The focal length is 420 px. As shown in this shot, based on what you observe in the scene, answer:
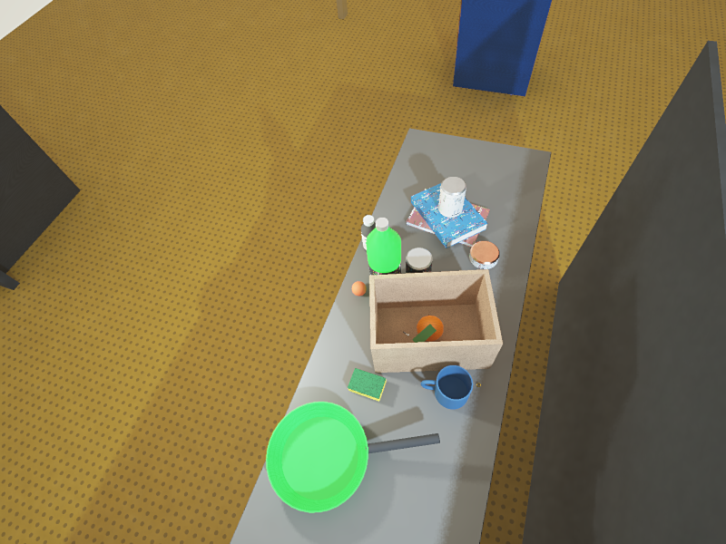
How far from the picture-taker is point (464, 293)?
3.760 ft

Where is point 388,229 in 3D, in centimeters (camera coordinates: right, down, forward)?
(6.2, -10.1, 101.1)

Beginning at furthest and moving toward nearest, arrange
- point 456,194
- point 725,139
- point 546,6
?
point 546,6, point 456,194, point 725,139

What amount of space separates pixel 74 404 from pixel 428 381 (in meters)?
1.825

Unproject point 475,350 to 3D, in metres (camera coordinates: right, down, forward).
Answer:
(0.265, 0.184, 0.993)

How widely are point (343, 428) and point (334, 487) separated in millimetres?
132

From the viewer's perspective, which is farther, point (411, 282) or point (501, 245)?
point (501, 245)

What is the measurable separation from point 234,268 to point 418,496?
167.6 cm

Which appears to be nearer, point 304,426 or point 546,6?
point 304,426

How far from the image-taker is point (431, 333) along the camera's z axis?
1.079m

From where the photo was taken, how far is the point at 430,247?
1.320 m

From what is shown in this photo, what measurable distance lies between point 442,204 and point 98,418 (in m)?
1.822

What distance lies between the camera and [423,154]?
1.535 meters

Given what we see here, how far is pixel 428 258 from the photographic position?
116.8 cm

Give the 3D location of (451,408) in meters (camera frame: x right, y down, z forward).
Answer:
(0.220, 0.339, 1.051)

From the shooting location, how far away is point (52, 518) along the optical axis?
1.738 metres

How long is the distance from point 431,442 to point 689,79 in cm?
116.5

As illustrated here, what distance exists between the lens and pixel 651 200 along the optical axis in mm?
1176

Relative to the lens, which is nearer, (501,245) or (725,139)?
(725,139)

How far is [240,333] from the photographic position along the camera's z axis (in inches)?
83.10

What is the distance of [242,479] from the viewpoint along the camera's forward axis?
175.6 centimetres

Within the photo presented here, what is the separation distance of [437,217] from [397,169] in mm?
291

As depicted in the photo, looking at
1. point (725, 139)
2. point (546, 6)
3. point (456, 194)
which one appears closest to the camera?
point (725, 139)
